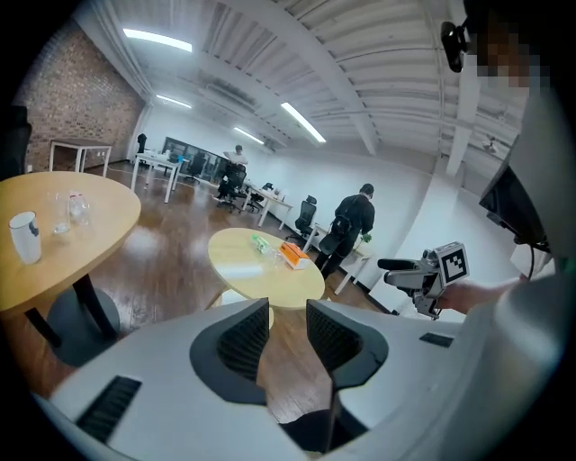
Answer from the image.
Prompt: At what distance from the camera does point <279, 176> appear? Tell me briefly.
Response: The z-distance from the camera to point <279, 176> is 4869 millimetres.

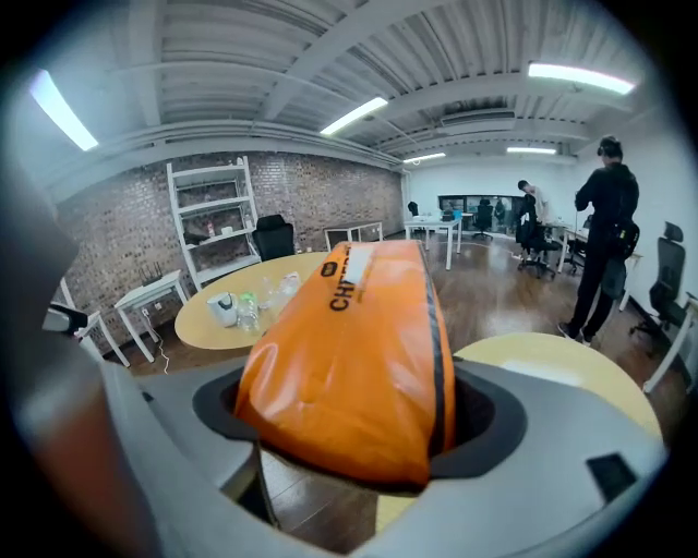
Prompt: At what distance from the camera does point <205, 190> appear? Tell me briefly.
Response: The z-distance from the camera to point <205, 190> is 1839 millimetres.

